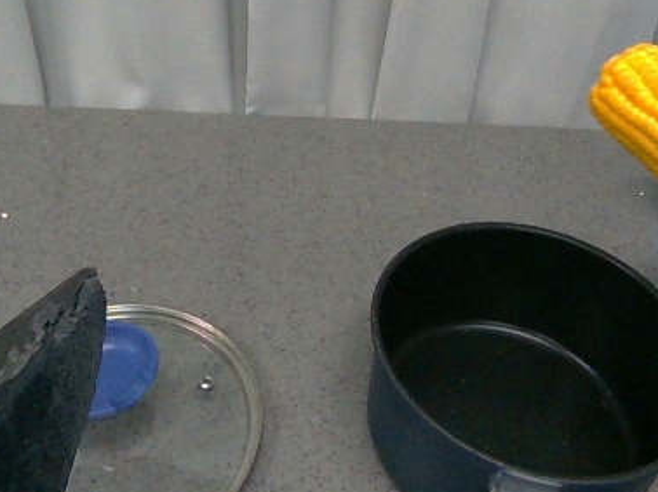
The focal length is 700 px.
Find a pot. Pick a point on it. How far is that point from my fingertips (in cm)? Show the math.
Where the fingertips would meet: pixel (394, 293), depth ≈ 10.2 cm
Pot: pixel (537, 392), depth ≈ 42.5 cm
Ahead = object depth - fingertip depth = 42.5 - 10.2 = 32.3 cm
Right of the fingertips ≈ 12.0 cm
Down from the fingertips ≈ 11.9 cm
Distance = √(ahead² + right² + down²) = √(32.3² + 12.0² + 11.9²) = 36.5 cm
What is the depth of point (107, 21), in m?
0.638
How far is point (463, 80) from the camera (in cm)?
67.4
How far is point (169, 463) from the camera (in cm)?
37.4
